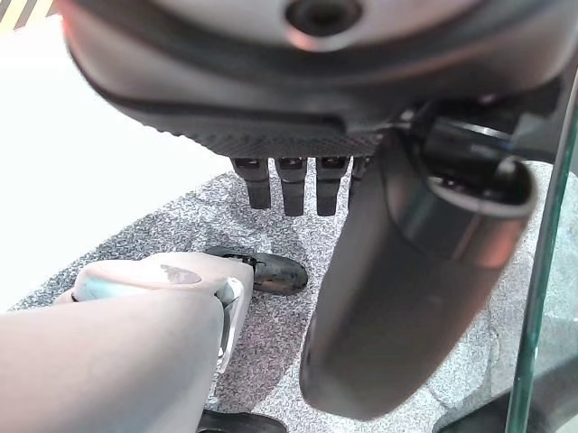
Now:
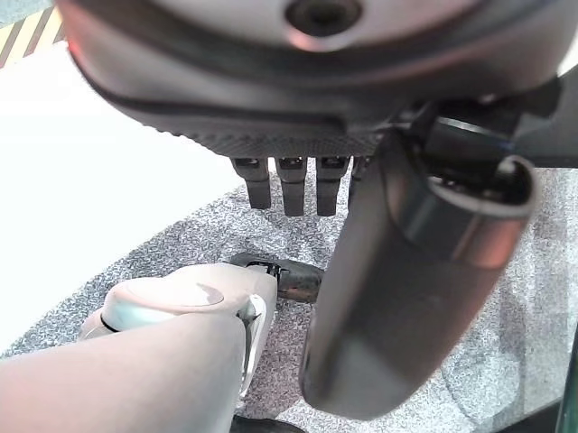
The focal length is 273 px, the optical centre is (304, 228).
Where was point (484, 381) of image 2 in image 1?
[453, 366]
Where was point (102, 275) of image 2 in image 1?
[66, 271]
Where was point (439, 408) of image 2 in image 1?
hidden
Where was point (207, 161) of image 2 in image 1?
[179, 153]
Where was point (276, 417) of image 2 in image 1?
[252, 410]
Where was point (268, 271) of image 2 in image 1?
[244, 262]
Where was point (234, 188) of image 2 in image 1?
[207, 181]
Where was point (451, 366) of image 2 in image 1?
hidden
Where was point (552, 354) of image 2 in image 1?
[516, 339]
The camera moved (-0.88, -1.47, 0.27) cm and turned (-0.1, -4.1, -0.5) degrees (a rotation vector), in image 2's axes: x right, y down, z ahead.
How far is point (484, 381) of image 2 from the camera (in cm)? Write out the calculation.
Match in image 1: (453, 366)
Lens distortion: small
With the camera's turn undone = (453, 366) rotated by (0.1, 4.1, 0.5) degrees = (478, 373)
Parallax in y = 373 − 381 = -8 px, too small to triangulate
Depth ≈ 52.8 cm
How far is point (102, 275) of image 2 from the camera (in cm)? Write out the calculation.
Match in image 1: (66, 271)
Lens distortion: small
With the camera's turn undone = (66, 271) rotated by (0.1, 4.1, 0.5) degrees = (98, 266)
Parallax in y = 266 − 275 = -9 px, too small to triangulate
Depth ≈ 46.3 cm
